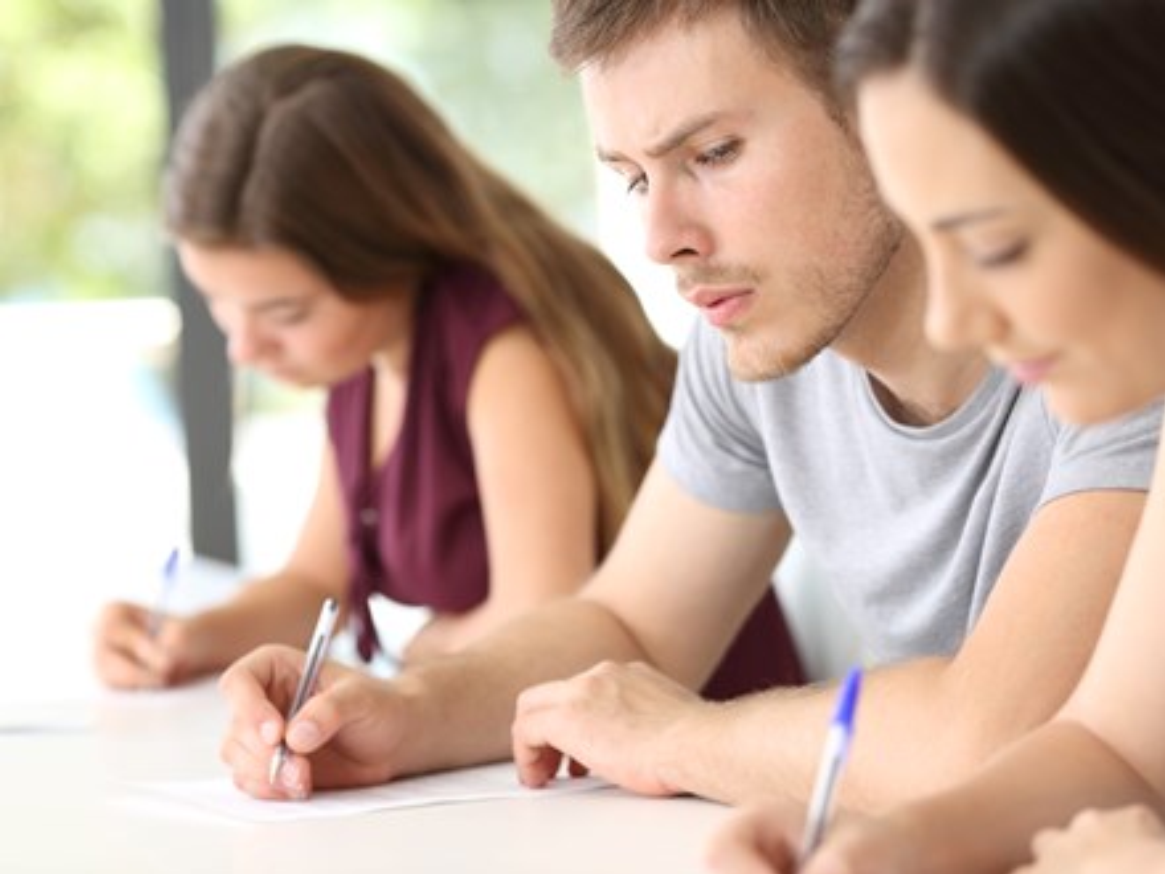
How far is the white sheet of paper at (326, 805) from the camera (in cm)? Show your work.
Opposite edges: (131, 805), (599, 781)
Physical size ≈ 26.3 cm
Apparent size = √((599 − 131)² + (805 − 781)²) = 469 px
Focal length ≈ 3690 px
Distance = focal length × physical size ÷ apparent size = 3690 × 26.3 ÷ 469 = 206.9 cm
